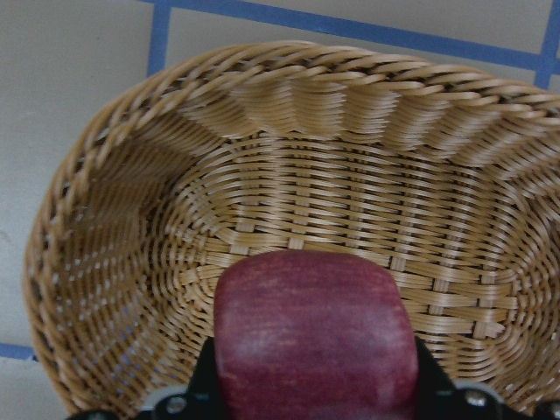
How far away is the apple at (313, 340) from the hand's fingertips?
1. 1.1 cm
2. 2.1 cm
2
